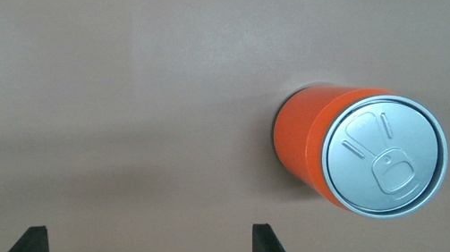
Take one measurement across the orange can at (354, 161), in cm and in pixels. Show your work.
Actual size ≈ 16.8 cm
Endpoints: (338, 206), (381, 89)
Size in the image = √((381 - 338)² + (206 - 89)²) = 125 px
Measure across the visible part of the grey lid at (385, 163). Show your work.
Actual size ≈ 16.5 cm
Endpoints: (385, 96), (385, 217)
Size in the image = 217 - 96 = 121 px
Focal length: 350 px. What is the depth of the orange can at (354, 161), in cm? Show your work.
Distance from the camera = focal length × actual size / size in the image = 350 × 16.8 / 125 = 47.0 cm
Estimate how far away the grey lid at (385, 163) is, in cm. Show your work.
Distance from the camera = focal length × actual size / size in the image = 350 × 16.5 / 121 = 47.7 cm
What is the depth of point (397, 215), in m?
0.461
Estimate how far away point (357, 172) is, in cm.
46.1
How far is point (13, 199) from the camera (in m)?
0.673
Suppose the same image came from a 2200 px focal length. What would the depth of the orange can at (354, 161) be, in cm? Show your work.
Distance from the camera = focal length × actual size / size in the image = 2200 × 16.8 / 125 = 295.7 cm
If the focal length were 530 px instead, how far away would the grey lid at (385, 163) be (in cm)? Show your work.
Distance from the camera = focal length × actual size / size in the image = 530 × 16.5 / 121 = 72.3 cm
